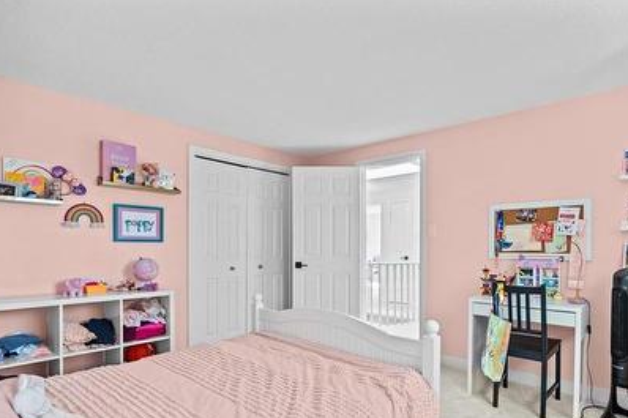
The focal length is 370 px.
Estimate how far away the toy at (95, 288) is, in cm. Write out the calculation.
Edges: (82, 289), (107, 287)
Actual span ≈ 18.9 cm
Span in pixels = √((107 − 82)² + (289 − 287)²) = 25 px
Distance = focal length × actual span ÷ span in pixels = 370 × 18.9 ÷ 25 = 279.7 cm
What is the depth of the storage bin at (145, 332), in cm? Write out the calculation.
Edges: (123, 335), (166, 327)
Actual span ≈ 34.9 cm
Span in pixels = √((166 − 123)² + (335 − 327)²) = 44 px
Distance = focal length × actual span ÷ span in pixels = 370 × 34.9 ÷ 44 = 293.5 cm
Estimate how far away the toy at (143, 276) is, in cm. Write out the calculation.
Edges: (145, 257), (145, 291)
Actual span ≈ 28.2 cm
Span in pixels = 291 − 257 = 34 px
Distance = focal length × actual span ÷ span in pixels = 370 × 28.2 ÷ 34 = 306.9 cm
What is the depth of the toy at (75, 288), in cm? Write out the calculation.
Edges: (59, 285), (85, 285)
Actual span ≈ 19.1 cm
Span in pixels = 85 − 59 = 26 px
Distance = focal length × actual span ÷ span in pixels = 370 × 19.1 ÷ 26 = 271.8 cm
